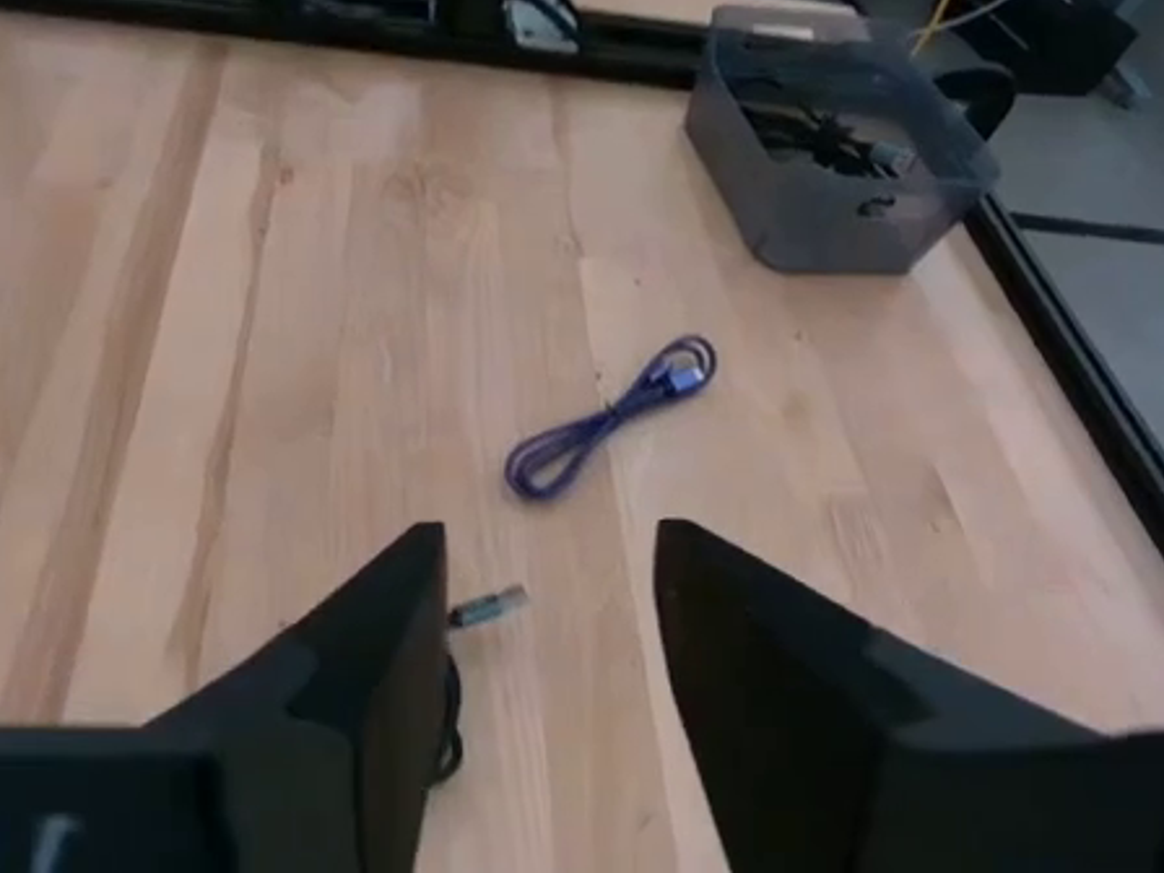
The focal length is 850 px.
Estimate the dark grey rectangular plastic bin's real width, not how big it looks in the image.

21.9 cm

